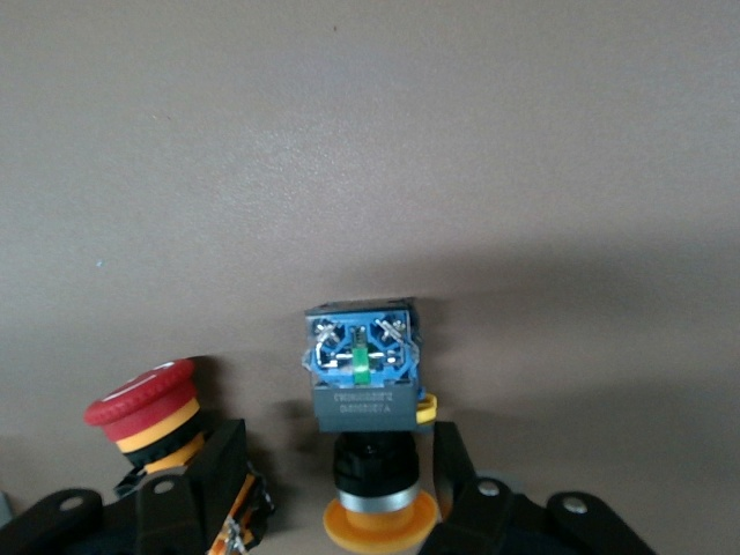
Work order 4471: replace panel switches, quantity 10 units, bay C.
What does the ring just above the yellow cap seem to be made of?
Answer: It seems to be made of silver-coloured metal.
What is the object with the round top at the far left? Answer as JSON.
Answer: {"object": "red push button"}
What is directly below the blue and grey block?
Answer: A black collar
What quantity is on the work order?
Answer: The work order lists a quantity of 10 units.
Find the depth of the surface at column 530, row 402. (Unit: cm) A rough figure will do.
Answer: 16cm.
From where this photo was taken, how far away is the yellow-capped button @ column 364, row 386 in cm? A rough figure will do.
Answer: 14cm.
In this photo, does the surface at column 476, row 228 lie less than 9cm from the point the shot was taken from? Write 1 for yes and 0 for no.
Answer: 0
